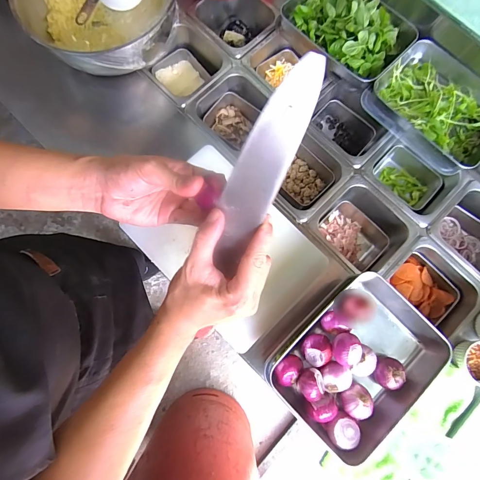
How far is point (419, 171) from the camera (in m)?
0.654
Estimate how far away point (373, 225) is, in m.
0.629
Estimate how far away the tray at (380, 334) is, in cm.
52.1
